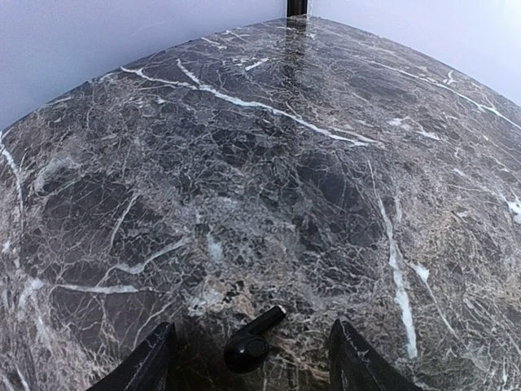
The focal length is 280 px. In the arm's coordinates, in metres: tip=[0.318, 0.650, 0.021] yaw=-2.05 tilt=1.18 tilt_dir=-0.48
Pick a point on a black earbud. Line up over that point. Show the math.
Black earbud: at (247, 349)
Going straight down, the gripper lands at: (253, 337)
Gap right in the image ≈ -0.002 m
Gap up in the image ≈ -0.005 m
Image right, in the arm's axes = (cos(yaw), sin(yaw)) = (cos(-2.05), sin(-2.05)) = (-0.461, -0.887)
Image up, in the arm's axes = (-sin(yaw), cos(yaw)) = (0.887, -0.461)
Move = gap right × image right + gap up × image up = -0.002 × (-0.461, -0.887) + (-0.005) × (0.887, -0.461) = (-0.004, 0.004) m
New position = tip + move = (0.318, 0.650) + (-0.004, 0.004) = (0.314, 0.654) m
Distance to move = √((-0.004)² + 0.004²) = 0.006 m
Already lined up (within 0.02 m)? 0.006 < 0.02, so yes
